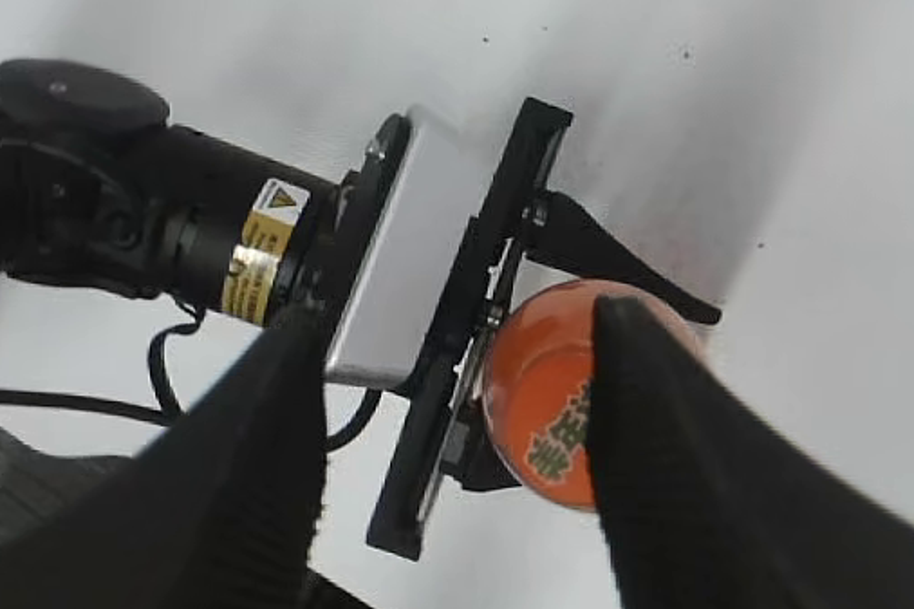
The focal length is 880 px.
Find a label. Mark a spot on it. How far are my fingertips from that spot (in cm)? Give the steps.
Where the fingertips would meet: pixel (459, 366), depth ≈ 12.1 cm
Label: pixel (280, 203), depth ≈ 28.5 cm
Forward = object depth - fingertip depth = 28.5 - 12.1 = 16.4 cm
Right of the fingertips ≈ -5.9 cm
Down from the fingertips ≈ -1.8 cm
Straight-line distance = sqrt(forward^2 + right^2 + down^2) = sqrt(16.4^2 + (-5.9)^2 + (-1.8)^2) = 17.5 cm
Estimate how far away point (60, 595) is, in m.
0.06
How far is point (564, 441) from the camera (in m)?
0.17
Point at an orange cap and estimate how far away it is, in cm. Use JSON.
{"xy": [539, 371], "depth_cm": 18.2}
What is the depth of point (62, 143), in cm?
26.7
